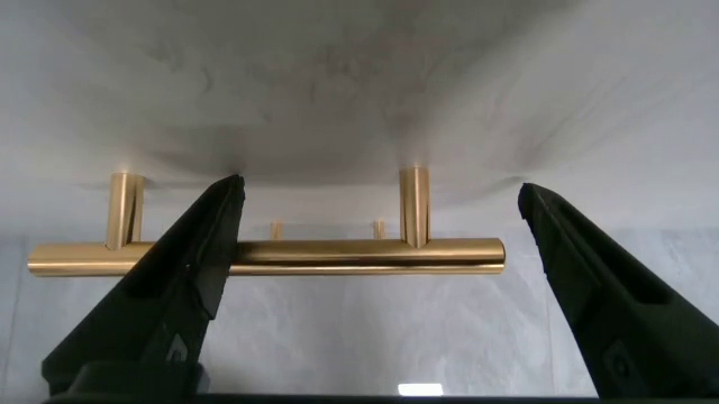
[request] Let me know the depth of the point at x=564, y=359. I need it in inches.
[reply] 19.8 inches
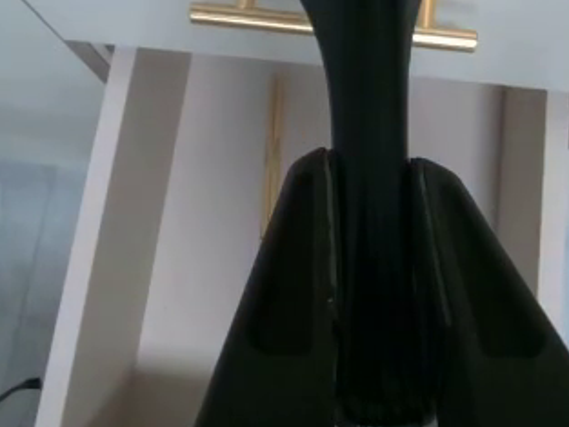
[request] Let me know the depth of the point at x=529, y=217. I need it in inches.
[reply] 18.1 inches
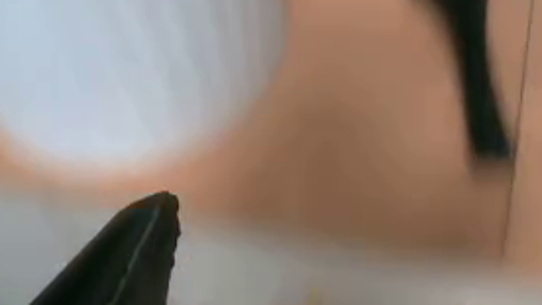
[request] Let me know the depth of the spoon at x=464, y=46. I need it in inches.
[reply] 12.8 inches
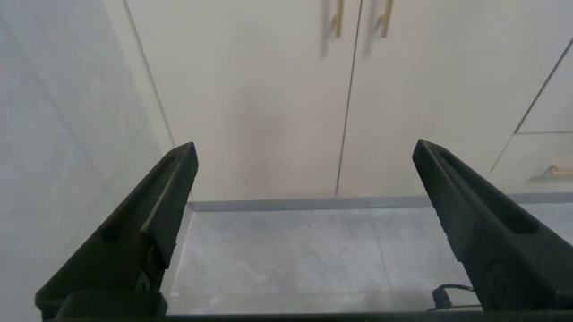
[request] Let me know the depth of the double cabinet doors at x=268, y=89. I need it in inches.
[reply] 23.6 inches
